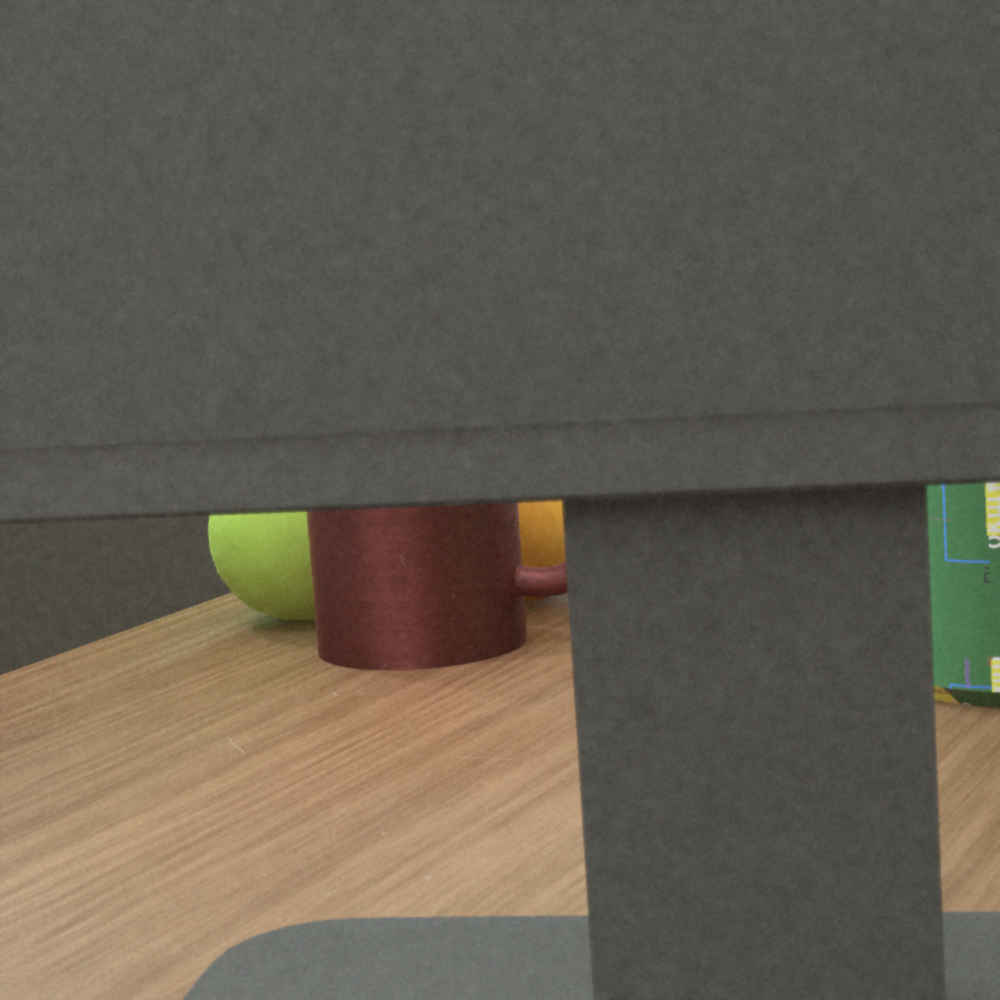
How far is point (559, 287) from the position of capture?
0.311m

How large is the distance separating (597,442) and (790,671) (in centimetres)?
4.7

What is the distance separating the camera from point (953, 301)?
0.303 meters

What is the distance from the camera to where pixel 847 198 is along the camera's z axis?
30.3 centimetres

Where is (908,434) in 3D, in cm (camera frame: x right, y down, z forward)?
(5.9, -0.9, 30.7)

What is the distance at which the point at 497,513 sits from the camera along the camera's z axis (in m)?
0.684

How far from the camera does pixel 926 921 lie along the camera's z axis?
32.9cm

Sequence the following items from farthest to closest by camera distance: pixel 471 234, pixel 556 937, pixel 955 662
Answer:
1. pixel 955 662
2. pixel 556 937
3. pixel 471 234

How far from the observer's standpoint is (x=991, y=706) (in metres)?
0.587

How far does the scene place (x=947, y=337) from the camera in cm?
30.4

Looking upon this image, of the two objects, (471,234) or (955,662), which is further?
(955,662)

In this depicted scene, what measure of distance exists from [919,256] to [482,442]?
6.9 centimetres

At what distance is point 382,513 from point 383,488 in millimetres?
350

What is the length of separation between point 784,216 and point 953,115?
2.7 cm

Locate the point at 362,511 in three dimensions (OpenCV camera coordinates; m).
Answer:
(-0.043, 0.004, 0.672)

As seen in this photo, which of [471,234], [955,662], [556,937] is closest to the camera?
[471,234]

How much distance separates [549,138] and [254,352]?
0.055 m

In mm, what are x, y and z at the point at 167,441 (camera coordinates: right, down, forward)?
(-51, -9, 325)

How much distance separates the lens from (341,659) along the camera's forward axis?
68.8 centimetres

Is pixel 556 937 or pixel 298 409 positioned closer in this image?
pixel 298 409

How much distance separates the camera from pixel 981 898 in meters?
0.441

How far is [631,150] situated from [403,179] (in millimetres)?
34
